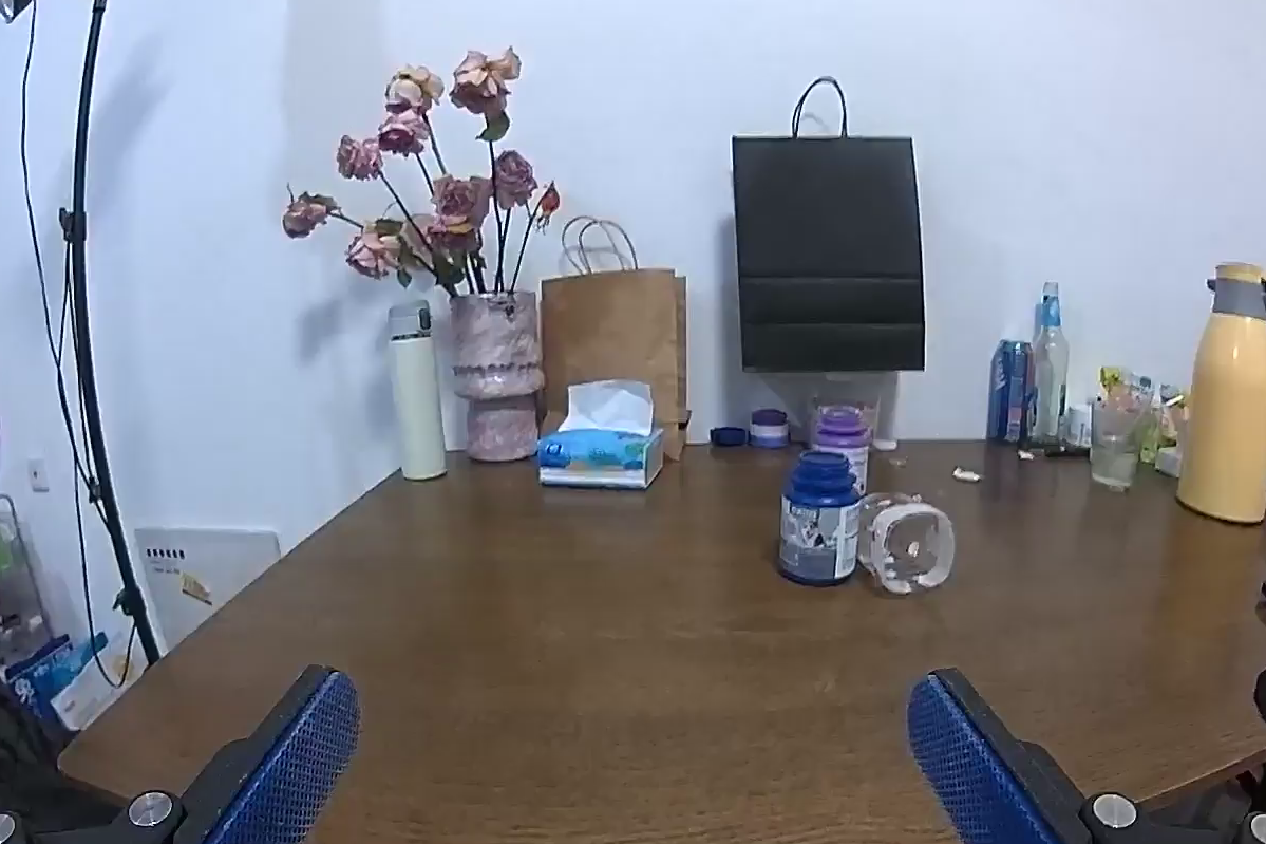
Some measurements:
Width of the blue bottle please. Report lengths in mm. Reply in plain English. Probably around 60 millimetres.
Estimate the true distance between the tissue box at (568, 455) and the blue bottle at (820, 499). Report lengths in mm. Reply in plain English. They're about 356 millimetres apart.
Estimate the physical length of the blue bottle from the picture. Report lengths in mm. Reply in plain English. Roughly 104 millimetres at its longest.
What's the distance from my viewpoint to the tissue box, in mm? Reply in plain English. The depth is 760 millimetres.
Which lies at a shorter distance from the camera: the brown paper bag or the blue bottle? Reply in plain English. The blue bottle is nearer.
